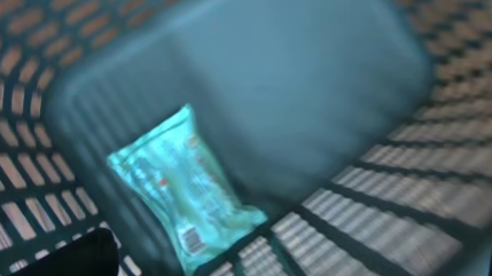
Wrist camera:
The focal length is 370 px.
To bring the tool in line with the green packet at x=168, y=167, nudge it left.
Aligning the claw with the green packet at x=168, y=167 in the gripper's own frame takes 11.9 centimeters to the left and 11.8 centimeters down.
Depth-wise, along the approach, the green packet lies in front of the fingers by 21.4 centimeters.
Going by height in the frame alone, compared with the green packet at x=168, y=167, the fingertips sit lower.
